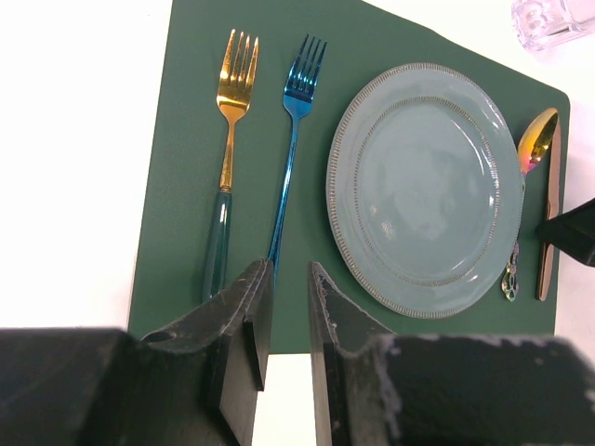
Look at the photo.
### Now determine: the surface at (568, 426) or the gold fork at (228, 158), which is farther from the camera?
The gold fork at (228, 158).

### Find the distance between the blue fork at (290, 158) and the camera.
Around 27.7 cm.

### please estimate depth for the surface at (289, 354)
Around 28.2 cm.

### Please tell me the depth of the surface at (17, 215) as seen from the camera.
Around 21.0 cm.

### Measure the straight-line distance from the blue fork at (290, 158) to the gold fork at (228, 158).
Around 4.8 cm.

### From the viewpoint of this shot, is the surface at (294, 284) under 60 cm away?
Yes.

